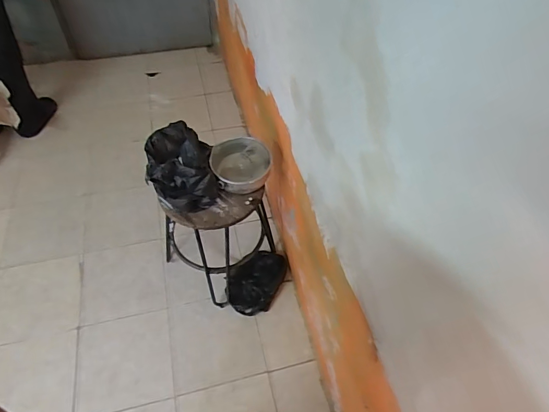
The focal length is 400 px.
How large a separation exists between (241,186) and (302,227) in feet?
0.749

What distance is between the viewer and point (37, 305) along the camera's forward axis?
4.739 ft

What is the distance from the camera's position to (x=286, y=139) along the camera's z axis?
1.214 meters

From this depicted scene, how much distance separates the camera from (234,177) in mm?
1211

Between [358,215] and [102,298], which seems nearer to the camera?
[358,215]

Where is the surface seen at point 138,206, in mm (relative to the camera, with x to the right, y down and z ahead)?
(-608, -1, 1772)

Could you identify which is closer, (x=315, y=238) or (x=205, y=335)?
(x=315, y=238)

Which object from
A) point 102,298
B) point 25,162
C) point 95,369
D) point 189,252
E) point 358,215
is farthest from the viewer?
point 25,162

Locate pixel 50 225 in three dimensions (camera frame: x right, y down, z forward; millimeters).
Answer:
(-953, 83, 1695)

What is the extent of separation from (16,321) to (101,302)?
29.2cm

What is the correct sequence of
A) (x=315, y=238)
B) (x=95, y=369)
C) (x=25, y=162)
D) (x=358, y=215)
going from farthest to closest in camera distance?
(x=25, y=162) > (x=95, y=369) > (x=315, y=238) > (x=358, y=215)

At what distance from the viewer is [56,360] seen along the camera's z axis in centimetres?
137.9

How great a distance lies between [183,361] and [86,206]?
33.41 inches

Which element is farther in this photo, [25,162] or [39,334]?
[25,162]

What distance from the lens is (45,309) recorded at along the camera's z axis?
143.9 centimetres

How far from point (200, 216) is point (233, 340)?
0.528m

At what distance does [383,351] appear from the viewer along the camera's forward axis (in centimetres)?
76.1

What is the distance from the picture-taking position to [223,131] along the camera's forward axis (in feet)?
7.020

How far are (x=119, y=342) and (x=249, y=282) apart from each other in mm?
486

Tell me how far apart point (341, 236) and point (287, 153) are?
0.416 metres

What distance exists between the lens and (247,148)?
1.271 m

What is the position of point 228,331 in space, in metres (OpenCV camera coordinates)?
(-0.164, 0.448, 1.447)

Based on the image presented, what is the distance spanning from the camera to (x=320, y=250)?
42.99 inches
